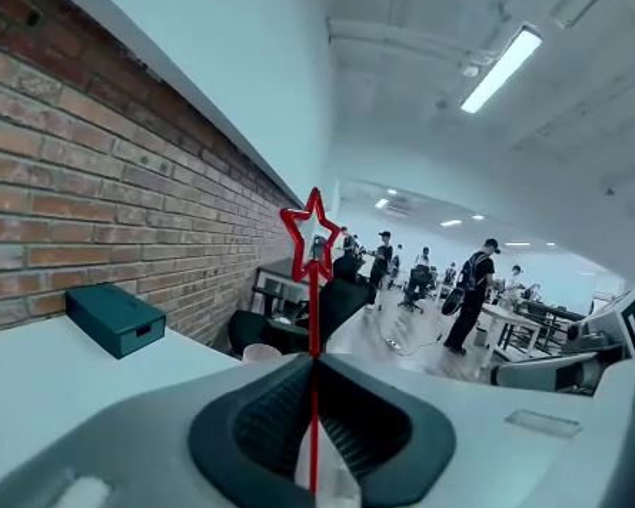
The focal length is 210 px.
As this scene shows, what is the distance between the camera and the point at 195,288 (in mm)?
946

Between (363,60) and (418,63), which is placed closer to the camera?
(418,63)

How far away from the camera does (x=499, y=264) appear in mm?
3944

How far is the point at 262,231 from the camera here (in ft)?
5.371

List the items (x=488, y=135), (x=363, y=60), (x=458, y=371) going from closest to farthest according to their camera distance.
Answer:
(x=363, y=60) < (x=458, y=371) < (x=488, y=135)

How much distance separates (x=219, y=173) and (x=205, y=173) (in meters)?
0.106

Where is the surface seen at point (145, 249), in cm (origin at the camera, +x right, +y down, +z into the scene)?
(-57.5, -1.3, 60.1)

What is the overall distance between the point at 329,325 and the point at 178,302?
840mm

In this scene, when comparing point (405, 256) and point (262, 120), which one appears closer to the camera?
point (262, 120)

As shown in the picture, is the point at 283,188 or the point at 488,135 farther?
the point at 488,135

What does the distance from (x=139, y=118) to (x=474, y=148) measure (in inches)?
152.98

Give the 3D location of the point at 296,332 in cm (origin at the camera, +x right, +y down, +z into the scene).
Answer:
(-10.0, 38.8, 102.1)

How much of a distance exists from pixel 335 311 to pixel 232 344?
635 millimetres

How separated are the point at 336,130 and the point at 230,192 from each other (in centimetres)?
253.1

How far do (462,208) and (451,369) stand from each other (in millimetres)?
2253

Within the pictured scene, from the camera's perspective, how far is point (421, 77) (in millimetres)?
1797

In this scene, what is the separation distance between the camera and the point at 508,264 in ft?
12.813

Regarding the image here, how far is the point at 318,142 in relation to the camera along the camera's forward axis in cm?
208.2

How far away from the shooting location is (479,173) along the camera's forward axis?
2.743 m

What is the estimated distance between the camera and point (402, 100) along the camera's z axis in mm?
2329

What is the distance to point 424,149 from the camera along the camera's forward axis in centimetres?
282.1

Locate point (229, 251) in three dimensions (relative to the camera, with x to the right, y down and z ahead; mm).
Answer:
(-514, -16, 1202)

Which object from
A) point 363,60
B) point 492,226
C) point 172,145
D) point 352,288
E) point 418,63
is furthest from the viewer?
point 492,226
